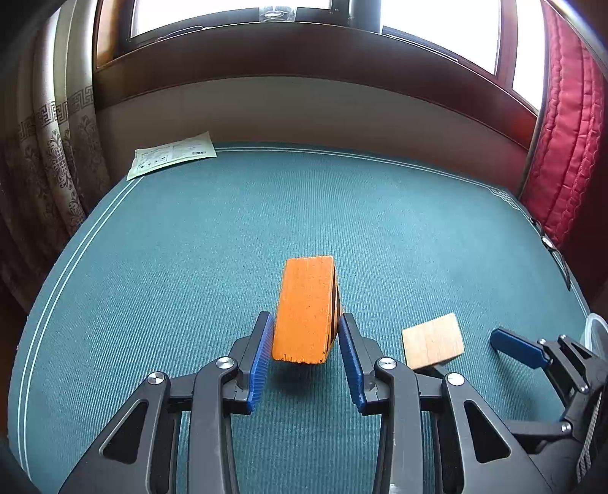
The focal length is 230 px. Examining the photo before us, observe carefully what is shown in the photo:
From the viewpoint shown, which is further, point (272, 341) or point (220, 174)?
point (220, 174)

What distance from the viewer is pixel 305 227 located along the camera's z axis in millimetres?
213

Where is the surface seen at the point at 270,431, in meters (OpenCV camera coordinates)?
(-0.018, 0.093, 0.099)

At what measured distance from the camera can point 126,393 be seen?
0.313 feet

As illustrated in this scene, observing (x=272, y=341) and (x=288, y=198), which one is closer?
(x=272, y=341)

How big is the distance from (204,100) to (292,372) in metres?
0.457

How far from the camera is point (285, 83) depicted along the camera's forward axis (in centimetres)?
32.9

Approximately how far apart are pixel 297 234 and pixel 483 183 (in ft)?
1.481

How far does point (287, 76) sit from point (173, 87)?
225 millimetres

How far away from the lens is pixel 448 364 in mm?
129

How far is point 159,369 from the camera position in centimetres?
11.3

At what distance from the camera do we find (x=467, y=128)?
0.356 m

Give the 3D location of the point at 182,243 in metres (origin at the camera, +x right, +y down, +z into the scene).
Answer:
(-0.107, -0.013, 0.186)

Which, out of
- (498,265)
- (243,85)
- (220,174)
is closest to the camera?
(498,265)

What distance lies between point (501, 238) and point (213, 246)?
36.3cm

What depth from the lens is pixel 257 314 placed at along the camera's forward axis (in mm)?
149

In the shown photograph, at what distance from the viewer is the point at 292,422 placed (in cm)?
10.4
